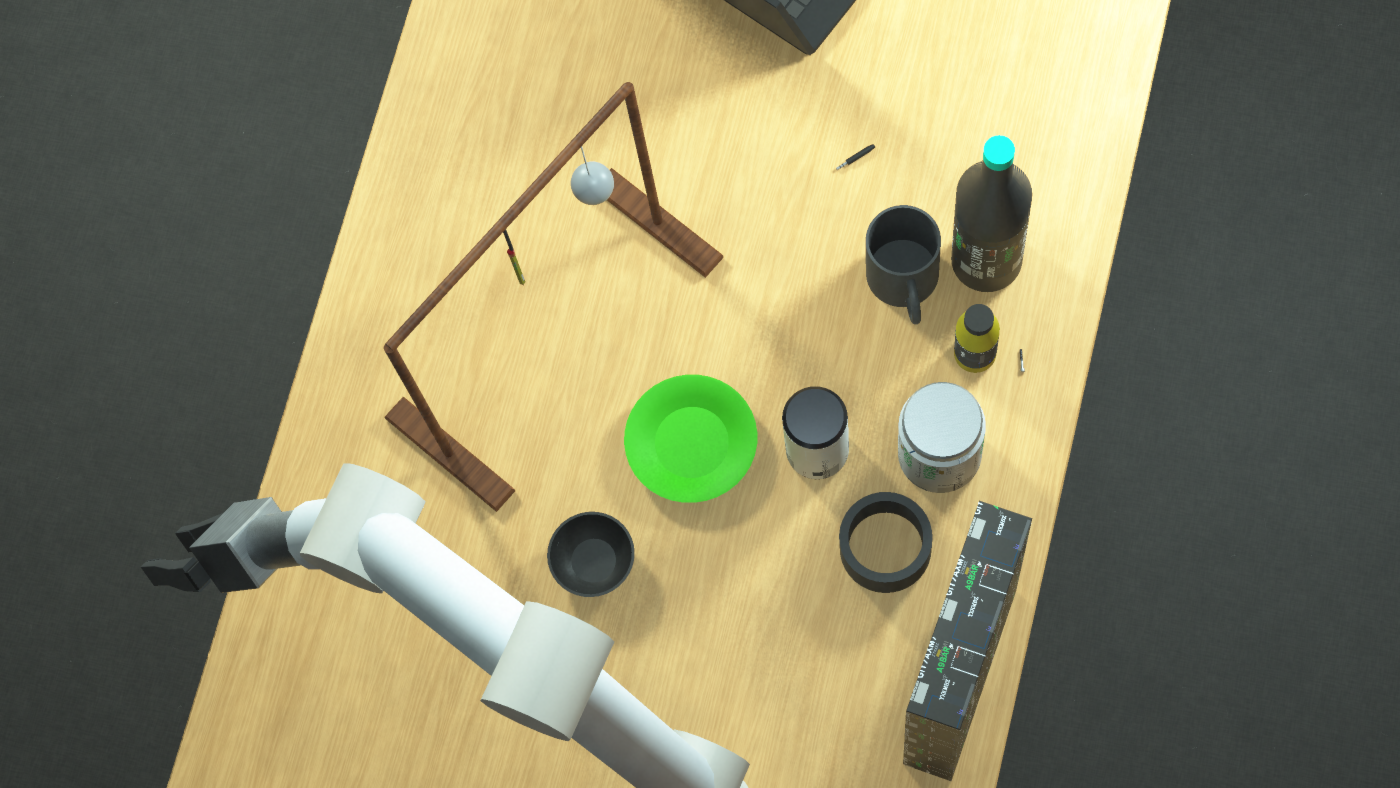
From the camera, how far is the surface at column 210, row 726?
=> 2.69 meters
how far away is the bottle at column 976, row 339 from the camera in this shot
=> 2.67 meters
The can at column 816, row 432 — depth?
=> 2.62 meters
